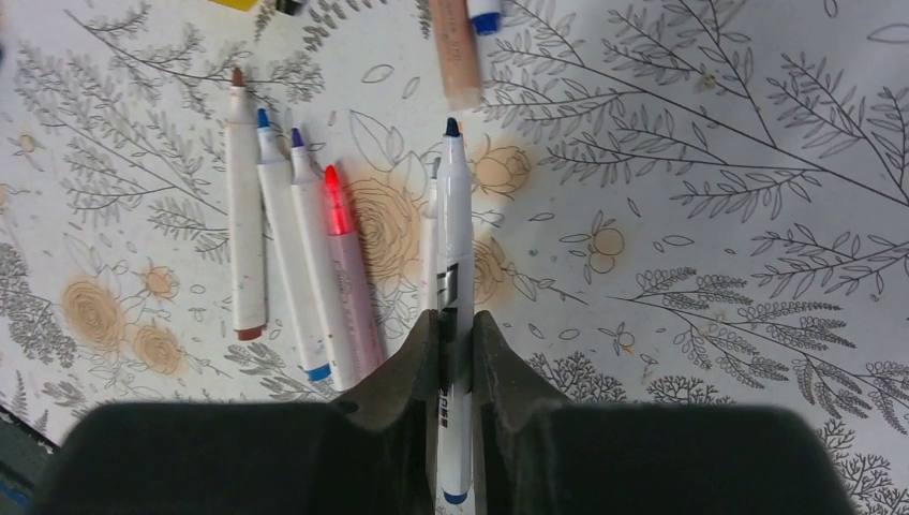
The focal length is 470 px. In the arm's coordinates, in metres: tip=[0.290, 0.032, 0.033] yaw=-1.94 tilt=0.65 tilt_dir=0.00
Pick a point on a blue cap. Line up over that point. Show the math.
Blue cap: pixel (483, 21)
Where the gripper would land: (456, 319)
Error right in the image ≈ 0.003 m
Error up in the image ≈ 0.091 m
Image right, in the arm's axes = (cos(yaw), sin(yaw)) = (cos(-1.94), sin(-1.94)) = (-0.361, -0.933)
Image up, in the arm's axes = (-sin(yaw), cos(yaw)) = (0.933, -0.361)
Move = error right × image right + error up × image up = 0.003 × (-0.361, -0.933) + 0.091 × (0.933, -0.361) = (0.084, -0.036) m
New position = tip + move = (0.290, 0.032) + (0.084, -0.036) = (0.374, -0.004) m
Distance to move = √(0.084² + (-0.036)²) = 0.091 m
Already lined up (within 0.02 m)? 0.091 ≥ 0.02, so no
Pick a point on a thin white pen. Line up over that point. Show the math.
Thin white pen: pixel (276, 174)
Where the gripper would land: (456, 319)
Error right in the image ≈ -0.078 m
Error up in the image ≈ 0.043 m
Image right, in the arm's axes = (cos(yaw), sin(yaw)) = (cos(-1.94), sin(-1.94)) = (-0.361, -0.933)
Image up, in the arm's axes = (-sin(yaw), cos(yaw)) = (0.933, -0.361)
Move = error right × image right + error up × image up = -0.078 × (-0.361, -0.933) + 0.043 × (0.933, -0.361) = (0.068, 0.057) m
New position = tip + move = (0.290, 0.032) + (0.068, 0.057) = (0.358, 0.089) m
Distance to move = √(0.068² + 0.057²) = 0.089 m
Already lined up (within 0.02 m)? 0.089 ≥ 0.02, so no
